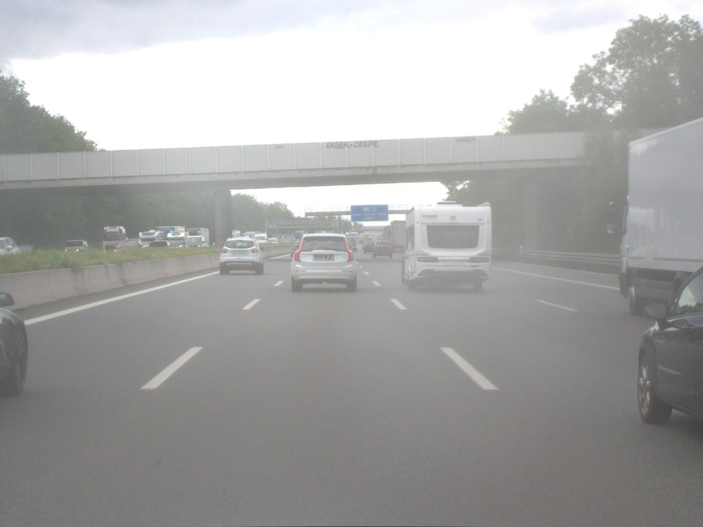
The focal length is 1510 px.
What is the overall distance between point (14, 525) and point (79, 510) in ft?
1.52

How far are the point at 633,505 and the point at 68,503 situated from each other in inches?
127

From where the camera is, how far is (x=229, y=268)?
69831mm

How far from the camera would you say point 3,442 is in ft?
36.8

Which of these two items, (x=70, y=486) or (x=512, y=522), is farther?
(x=70, y=486)

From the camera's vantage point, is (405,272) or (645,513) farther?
(405,272)

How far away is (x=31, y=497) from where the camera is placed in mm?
8804

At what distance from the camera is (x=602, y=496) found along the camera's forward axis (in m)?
8.98

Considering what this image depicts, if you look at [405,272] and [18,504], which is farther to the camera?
[405,272]

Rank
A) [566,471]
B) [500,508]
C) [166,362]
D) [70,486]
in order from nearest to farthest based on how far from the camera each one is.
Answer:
1. [500,508]
2. [70,486]
3. [566,471]
4. [166,362]

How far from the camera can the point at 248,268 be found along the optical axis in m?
65.4

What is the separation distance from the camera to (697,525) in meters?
8.01

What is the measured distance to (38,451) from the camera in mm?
10732

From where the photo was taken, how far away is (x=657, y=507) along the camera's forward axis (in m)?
8.39

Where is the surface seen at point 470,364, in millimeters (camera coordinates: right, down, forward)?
(1438, 1213, 18171)

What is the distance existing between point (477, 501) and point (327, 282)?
34007 mm

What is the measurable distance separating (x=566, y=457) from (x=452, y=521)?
8.50 feet

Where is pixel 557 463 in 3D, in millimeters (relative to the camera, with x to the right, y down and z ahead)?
(1380, 1330, 10076)

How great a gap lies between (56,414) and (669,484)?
5785mm

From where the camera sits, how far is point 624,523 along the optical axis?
8.08 meters

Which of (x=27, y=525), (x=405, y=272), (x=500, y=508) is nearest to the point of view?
(x=27, y=525)

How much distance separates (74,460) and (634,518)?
4048 mm

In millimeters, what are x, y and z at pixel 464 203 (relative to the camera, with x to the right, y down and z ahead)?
(3228, -1703, 42919)
